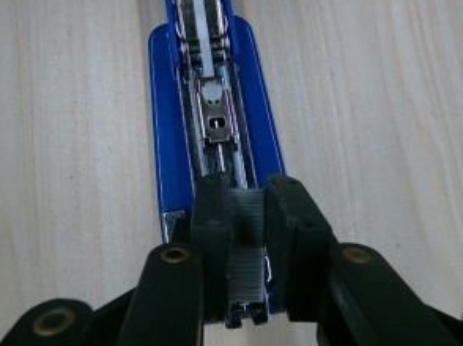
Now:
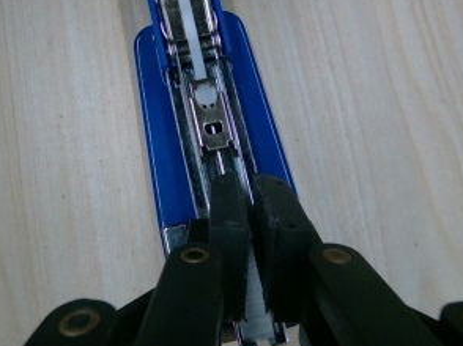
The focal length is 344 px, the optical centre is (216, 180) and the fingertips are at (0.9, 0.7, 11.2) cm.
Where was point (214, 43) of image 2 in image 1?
[224, 44]
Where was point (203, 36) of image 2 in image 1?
[214, 38]
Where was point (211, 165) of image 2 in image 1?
[212, 157]
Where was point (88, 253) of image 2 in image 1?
[92, 232]
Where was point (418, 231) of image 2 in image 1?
[401, 234]
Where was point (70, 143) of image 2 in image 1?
[82, 128]
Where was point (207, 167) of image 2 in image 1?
[208, 158]
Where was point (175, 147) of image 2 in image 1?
[180, 137]
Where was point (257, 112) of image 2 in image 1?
[258, 111]
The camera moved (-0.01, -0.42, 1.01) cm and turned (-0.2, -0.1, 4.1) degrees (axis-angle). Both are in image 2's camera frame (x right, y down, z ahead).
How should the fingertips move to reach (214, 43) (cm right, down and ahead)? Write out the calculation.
In image 1: (224, 44)
Lens distortion: small
Corrected for the turn = (224, 44) rotated by (0.2, 0.1, -4.1) degrees = (215, 42)
Disparity in x = 215 - 214 = 1 px, too small to triangulate
Depth by eye: about 12.2 cm
Right of the camera = (x - centre x) * depth / focal length = (214 - 216) * 12.2 / 344 = -0.1 cm
Down from the camera = (y - centre y) * depth / focal length = (43 - 180) * 12.2 / 344 = -4.9 cm
From the fingertips = (right, down, depth) - fingertips = (-0.1, -4.9, 12.2) - (0.9, 0.7, 11.2) = (-1.0, -5.6, 1.0) cm
Between the fingers? no
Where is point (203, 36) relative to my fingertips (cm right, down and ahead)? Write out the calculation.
In image 1: (214, 38)
Lens distortion: small
Corrected for the turn = (214, 38) rotated by (0.2, 0.1, -4.1) degrees = (204, 37)
Disparity in x = 204 - 203 = 1 px, too small to triangulate
Depth by eye: about 12.2 cm
Right of the camera = (x - centre x) * depth / focal length = (203 - 216) * 12.2 / 344 = -0.5 cm
Down from the camera = (y - centre y) * depth / focal length = (36 - 180) * 12.2 / 344 = -5.1 cm
From the fingertips = (right, down, depth) - fingertips = (-0.5, -5.1, 12.2) - (0.9, 0.7, 11.2) = (-1.4, -5.8, 1.0) cm
Between the fingers? no
